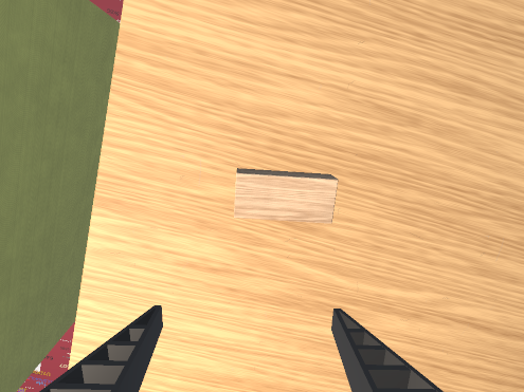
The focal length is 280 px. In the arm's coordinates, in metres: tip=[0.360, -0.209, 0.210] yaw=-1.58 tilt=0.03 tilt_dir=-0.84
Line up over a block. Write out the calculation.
Block: at (285, 196)
Going straight down, the gripper lands at: (246, 224)
Gap right in the picture ≈ 0.034 m
Gap up in the picture ≈ 0.036 m
Picture right, in the arm's axes = (cos(yaw), sin(yaw)) = (cos(-1.58), sin(-1.58)) = (-0.009, -1.000)
Picture up, in the arm's axes = (-sin(yaw), cos(yaw)) = (1.000, -0.009)
Move = gap right × picture right + gap up × picture up = 0.034 × (-0.009, -1.000) + 0.036 × (1.000, -0.009) = (0.036, -0.034) m
Target = tip + move = (0.360, -0.209) + (0.036, -0.034) = (0.396, -0.243) m
Length of the move = √(0.036² + (-0.034)²) = 0.050 m
Already lined up (within 0.02 m)? 0.050 ≥ 0.02, so no
